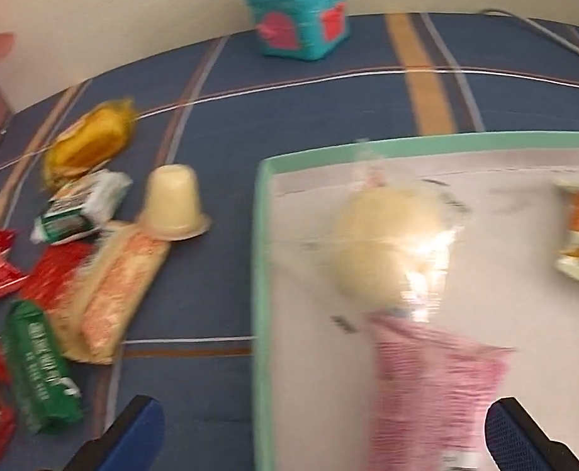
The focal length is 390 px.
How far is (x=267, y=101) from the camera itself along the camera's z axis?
31.5 centimetres

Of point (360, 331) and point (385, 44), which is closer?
point (360, 331)

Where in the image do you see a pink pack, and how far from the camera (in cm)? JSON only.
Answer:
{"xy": [428, 433], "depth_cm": 11.7}

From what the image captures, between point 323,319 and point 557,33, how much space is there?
17.74 inches

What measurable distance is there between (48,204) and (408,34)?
0.372m

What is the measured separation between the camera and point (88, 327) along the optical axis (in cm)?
19.1

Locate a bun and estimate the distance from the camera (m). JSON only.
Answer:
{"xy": [393, 237], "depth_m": 0.165}

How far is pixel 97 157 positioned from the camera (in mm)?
312

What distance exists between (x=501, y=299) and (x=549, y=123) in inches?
6.73

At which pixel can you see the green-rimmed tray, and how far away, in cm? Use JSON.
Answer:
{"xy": [261, 283], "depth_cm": 18.1}

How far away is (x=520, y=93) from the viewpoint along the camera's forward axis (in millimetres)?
271

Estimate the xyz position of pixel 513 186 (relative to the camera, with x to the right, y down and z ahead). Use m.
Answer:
(0.142, -0.035, 0.218)

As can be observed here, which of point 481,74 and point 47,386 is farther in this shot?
point 481,74

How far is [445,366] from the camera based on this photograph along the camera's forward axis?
0.128 metres

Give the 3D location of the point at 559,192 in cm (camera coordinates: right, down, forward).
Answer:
(17.6, -3.4, 20.9)

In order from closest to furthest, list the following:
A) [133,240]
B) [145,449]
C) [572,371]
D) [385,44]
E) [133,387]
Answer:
[145,449], [572,371], [133,387], [133,240], [385,44]

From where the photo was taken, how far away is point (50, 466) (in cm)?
17.2

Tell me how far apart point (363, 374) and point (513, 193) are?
0.149 meters

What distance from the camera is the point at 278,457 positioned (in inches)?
6.16

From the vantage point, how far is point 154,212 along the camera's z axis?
22.9 cm
